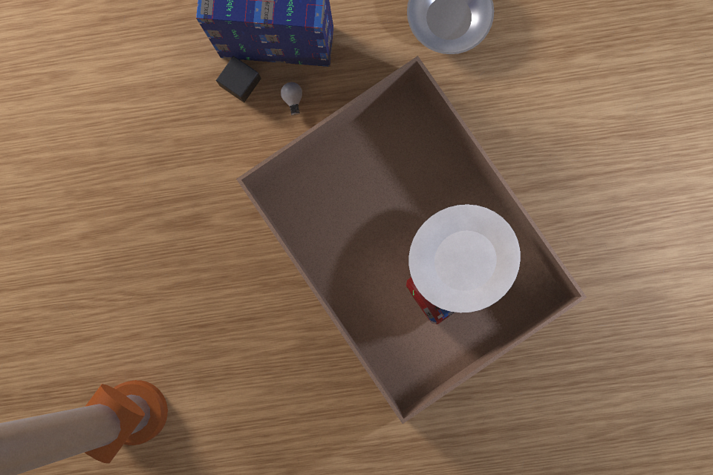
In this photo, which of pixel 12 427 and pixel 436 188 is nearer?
pixel 12 427

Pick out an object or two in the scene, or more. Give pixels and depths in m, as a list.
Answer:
- bulb (292, 96): 1.633 m
- box (269, 30): 1.474 m

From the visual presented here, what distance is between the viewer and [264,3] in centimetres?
144.6

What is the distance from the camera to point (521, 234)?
1638 mm

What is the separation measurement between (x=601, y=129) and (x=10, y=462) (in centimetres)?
98.3

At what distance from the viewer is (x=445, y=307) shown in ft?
5.02

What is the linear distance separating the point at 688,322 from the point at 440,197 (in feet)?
1.31

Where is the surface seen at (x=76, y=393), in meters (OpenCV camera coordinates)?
(-0.406, 0.227, 1.638)

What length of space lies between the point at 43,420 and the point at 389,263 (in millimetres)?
620

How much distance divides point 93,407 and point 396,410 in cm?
39.9

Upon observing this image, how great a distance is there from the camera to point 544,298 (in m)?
1.63

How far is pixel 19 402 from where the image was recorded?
1.64 metres

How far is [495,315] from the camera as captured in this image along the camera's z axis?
1.63 meters

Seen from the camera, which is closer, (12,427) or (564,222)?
(12,427)

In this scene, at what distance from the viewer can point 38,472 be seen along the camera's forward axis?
5.353ft

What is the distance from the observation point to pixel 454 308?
1528 millimetres

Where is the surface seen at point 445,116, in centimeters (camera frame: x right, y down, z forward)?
(12.7, -17.4, 161.3)
